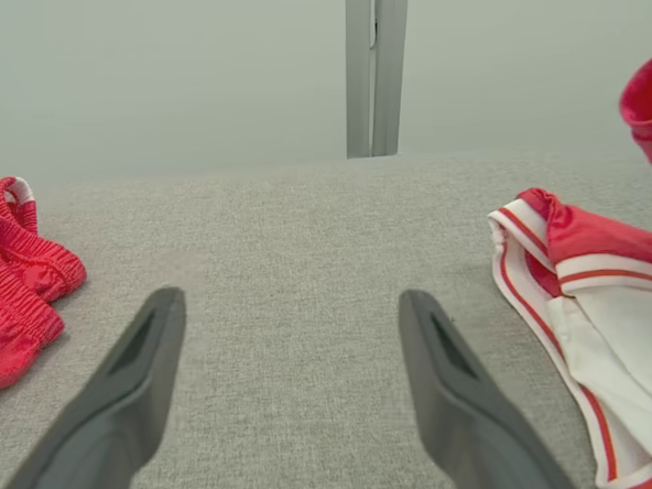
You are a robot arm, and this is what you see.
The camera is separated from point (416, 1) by 721 mm.
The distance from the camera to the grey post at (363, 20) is 723 mm.
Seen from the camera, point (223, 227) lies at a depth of 369 mm.
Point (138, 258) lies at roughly 337 mm from the camera.
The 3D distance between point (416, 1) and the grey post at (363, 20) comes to 71 mm.
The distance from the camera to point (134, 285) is 311 mm.
